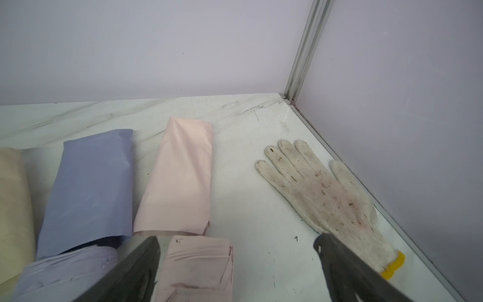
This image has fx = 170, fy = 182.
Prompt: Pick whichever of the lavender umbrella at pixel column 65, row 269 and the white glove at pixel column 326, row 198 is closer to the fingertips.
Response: The lavender umbrella.

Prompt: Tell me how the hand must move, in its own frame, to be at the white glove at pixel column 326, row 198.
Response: Right by 0.135 metres; down by 0.094 metres; forward by 0.142 metres.

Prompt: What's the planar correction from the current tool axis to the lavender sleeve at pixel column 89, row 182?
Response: Left by 0.175 metres; down by 0.032 metres.

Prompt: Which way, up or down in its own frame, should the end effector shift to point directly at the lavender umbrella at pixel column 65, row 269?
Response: Down.

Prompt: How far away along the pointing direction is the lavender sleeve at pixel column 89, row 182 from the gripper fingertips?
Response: Roughly 0.095 metres.

